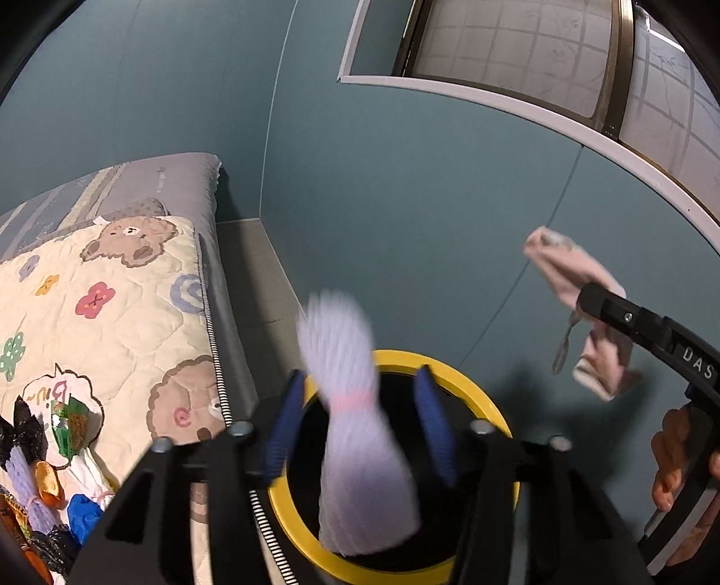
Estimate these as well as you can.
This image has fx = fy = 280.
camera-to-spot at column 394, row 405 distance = 14 in.
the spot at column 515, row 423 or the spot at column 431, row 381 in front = The spot at column 431, row 381.
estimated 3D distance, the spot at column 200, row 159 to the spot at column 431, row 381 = 55 in.
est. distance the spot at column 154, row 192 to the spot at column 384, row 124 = 29 in.
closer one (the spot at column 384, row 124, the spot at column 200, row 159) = The spot at column 384, row 124.
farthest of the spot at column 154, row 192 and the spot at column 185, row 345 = The spot at column 154, row 192.
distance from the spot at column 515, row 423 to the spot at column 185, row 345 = 19 in.
